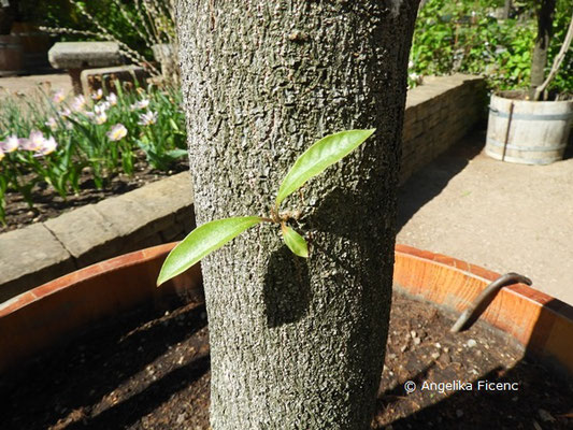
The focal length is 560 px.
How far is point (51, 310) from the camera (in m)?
0.668
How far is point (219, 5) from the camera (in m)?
0.462
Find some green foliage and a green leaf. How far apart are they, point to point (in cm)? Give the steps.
Green foliage: pixel (241, 224), depth ≈ 46.4 cm
Green leaf: pixel (203, 244), depth ≈ 45.9 cm
Offset in the image plane ≈ 3.5 cm
Depth offset = 46.4 − 45.9 = 0.5 cm
Straight-line distance = √(offset in the image plane² + depth offset²) = √(3.5² + 0.5²) = 3.5 cm
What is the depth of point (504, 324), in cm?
69.2
